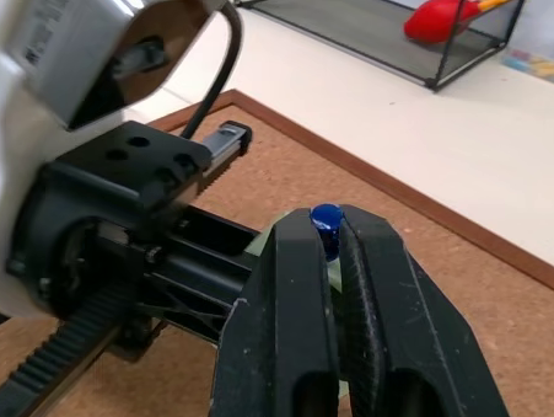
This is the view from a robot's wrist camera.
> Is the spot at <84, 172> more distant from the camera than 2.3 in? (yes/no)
yes
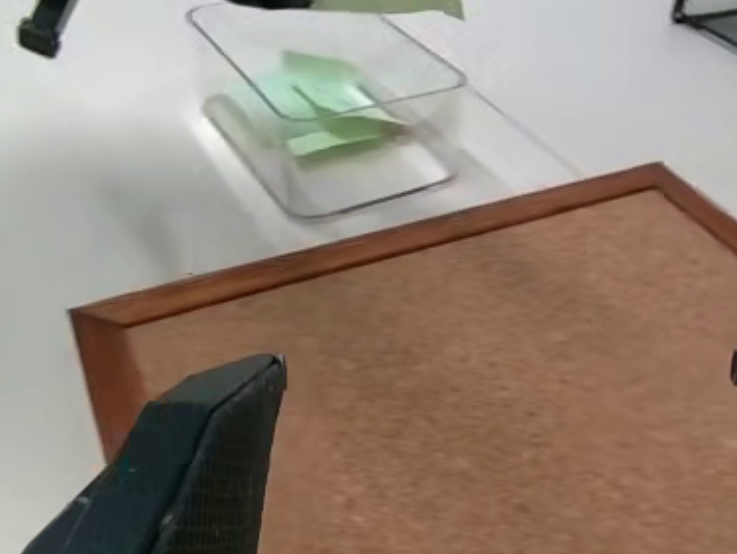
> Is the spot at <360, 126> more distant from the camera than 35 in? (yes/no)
no
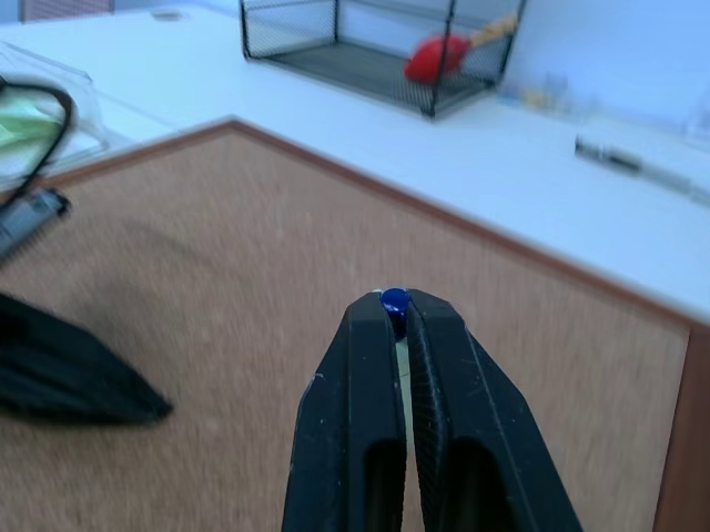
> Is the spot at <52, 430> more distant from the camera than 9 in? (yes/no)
no
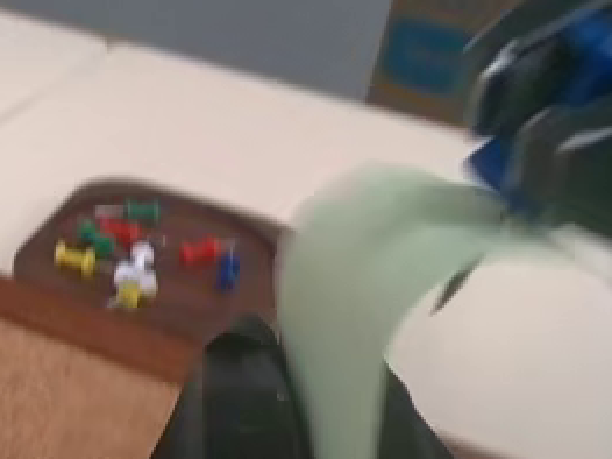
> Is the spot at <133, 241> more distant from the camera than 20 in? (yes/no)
no
